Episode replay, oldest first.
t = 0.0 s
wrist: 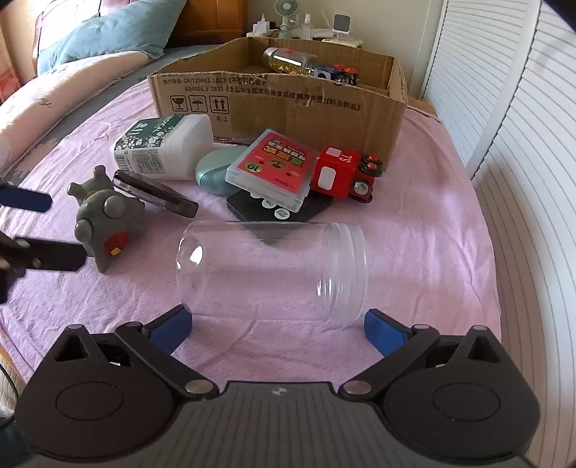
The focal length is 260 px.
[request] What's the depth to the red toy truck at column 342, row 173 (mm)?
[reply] 183 mm
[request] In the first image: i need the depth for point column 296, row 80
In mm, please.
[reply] 182 mm
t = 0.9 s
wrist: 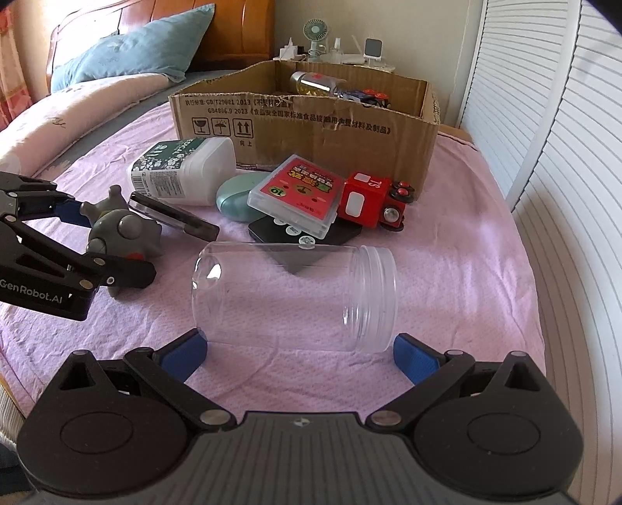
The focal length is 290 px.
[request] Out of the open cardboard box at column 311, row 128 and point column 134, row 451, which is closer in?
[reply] point column 134, row 451
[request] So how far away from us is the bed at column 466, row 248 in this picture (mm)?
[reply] 201 mm
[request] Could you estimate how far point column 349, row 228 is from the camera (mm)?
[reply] 203 mm
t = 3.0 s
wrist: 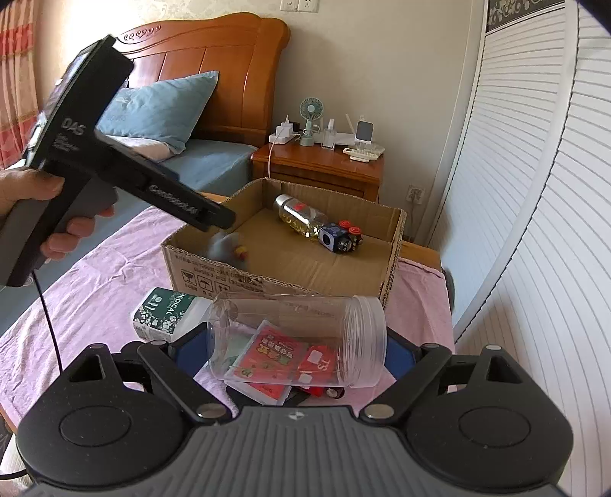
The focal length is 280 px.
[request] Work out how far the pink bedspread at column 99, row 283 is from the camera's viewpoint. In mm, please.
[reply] 339 mm
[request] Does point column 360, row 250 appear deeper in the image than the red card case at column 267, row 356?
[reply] yes
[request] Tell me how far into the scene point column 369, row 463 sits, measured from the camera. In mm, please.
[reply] 41 mm
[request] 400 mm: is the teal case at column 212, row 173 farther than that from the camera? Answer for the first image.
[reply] no
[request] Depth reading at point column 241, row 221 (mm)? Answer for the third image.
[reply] 453 mm
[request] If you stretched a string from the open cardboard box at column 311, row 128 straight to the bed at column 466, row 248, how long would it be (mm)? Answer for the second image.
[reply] 156 mm
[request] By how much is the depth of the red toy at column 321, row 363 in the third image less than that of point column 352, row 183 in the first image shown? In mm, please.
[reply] 68 mm
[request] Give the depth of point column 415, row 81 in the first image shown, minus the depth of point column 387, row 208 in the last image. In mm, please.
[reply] 551 mm
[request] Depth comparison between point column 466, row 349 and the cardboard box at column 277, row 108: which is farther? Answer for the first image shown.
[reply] the cardboard box at column 277, row 108
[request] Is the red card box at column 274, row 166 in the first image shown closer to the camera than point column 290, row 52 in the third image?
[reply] yes
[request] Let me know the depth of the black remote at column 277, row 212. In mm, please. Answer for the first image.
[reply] 186 mm
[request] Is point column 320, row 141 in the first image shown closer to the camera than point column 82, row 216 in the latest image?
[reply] no
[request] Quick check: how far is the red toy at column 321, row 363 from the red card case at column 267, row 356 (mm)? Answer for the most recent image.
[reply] 23 mm
